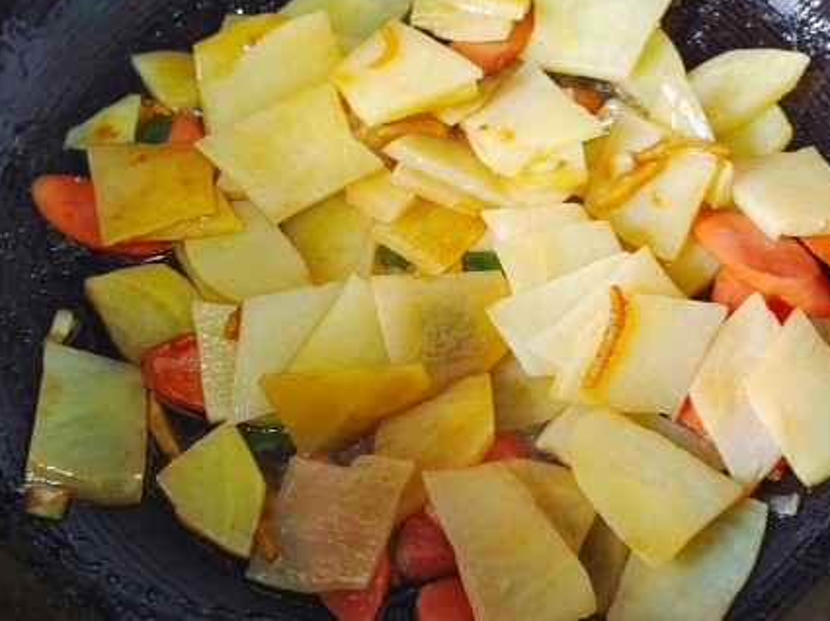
Query: What's the minimum gripper opening that fits around the yellow potato slice near (291,153)? Round it. Don't use digits.
Result: three centimetres
Query: Please tell me the depth of the yellow potato slice near (291,153) as seen from the camera. Round it. Don't use digits.
Result: thirty-three centimetres
